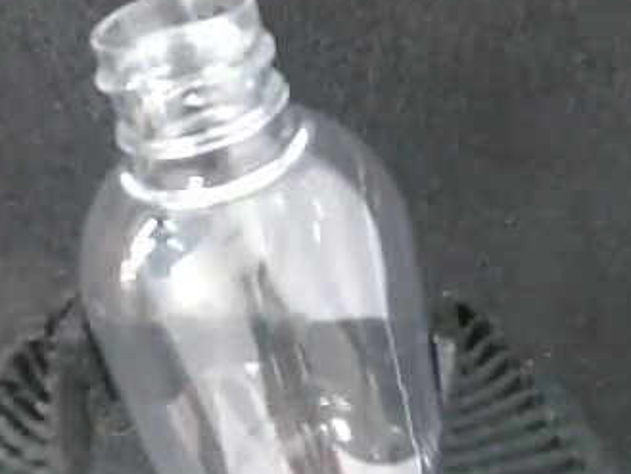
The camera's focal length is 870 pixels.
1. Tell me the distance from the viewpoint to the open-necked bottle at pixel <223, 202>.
It's 11.2 centimeters away.
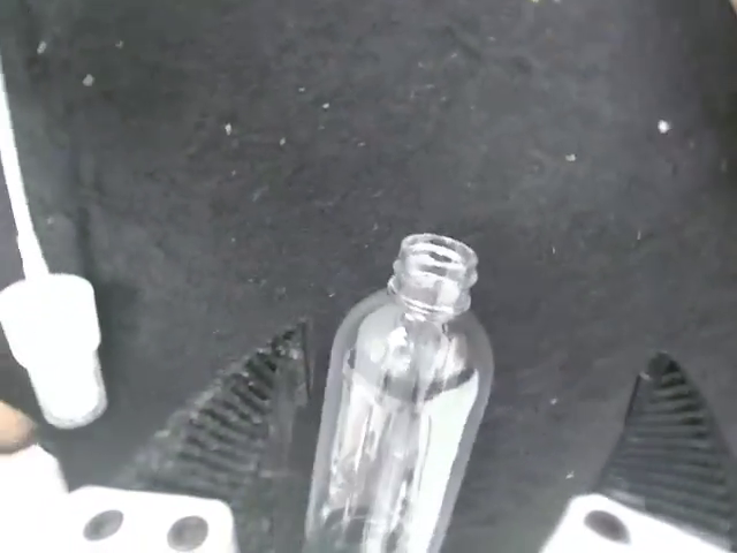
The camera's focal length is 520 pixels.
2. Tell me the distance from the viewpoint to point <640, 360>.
It's 15.1 centimeters away.
